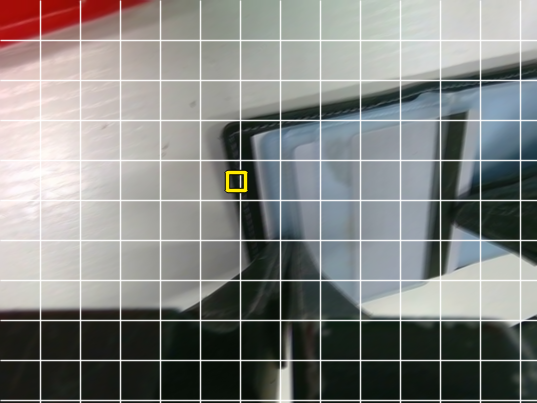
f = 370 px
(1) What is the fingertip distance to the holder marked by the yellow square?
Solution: 1.4 inches
